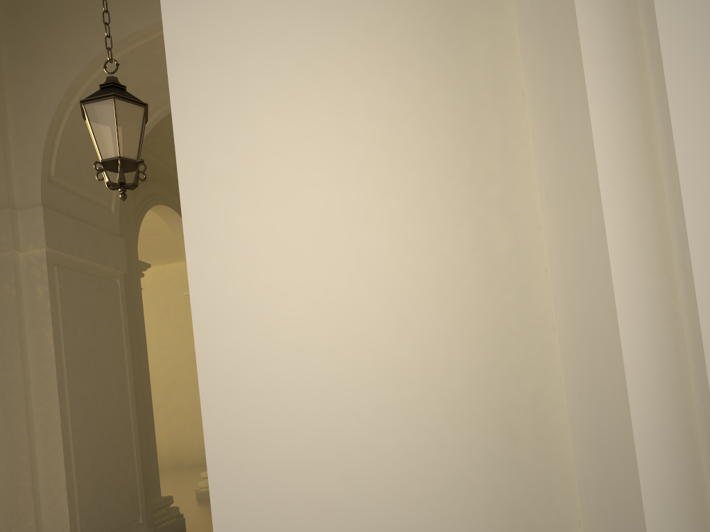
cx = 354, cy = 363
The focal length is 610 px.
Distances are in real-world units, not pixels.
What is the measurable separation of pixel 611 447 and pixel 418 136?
0.55 metres

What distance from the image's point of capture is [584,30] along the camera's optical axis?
52 cm

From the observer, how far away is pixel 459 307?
35.2 inches

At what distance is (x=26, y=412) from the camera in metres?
6.00

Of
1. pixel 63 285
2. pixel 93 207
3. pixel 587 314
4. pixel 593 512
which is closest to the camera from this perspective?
pixel 587 314

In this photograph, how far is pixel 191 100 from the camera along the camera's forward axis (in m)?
0.98

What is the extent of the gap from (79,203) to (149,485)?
152 inches

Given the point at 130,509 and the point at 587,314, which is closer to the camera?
the point at 587,314

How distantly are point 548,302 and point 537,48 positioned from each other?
329 millimetres

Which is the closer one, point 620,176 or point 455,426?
point 620,176

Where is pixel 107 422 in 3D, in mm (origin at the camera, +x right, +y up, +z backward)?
(-2776, -666, -6800)

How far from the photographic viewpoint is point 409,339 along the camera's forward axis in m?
0.91

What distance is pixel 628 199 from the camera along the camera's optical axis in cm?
51

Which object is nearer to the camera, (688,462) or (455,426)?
(688,462)

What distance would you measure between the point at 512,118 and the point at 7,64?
281 inches

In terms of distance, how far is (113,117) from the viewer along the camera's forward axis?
13.5ft

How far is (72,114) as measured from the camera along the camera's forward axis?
6.37 meters

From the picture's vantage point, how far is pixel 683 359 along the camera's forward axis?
0.50 m

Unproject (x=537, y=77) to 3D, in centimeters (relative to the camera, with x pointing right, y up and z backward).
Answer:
(23, 36, -76)

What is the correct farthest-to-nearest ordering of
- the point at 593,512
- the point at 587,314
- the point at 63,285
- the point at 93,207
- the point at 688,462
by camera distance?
1. the point at 93,207
2. the point at 63,285
3. the point at 593,512
4. the point at 587,314
5. the point at 688,462

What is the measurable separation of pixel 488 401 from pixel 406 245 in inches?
10.3

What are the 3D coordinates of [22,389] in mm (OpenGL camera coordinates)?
(-3294, -266, -6015)

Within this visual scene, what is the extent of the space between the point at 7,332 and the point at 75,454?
1.40 meters
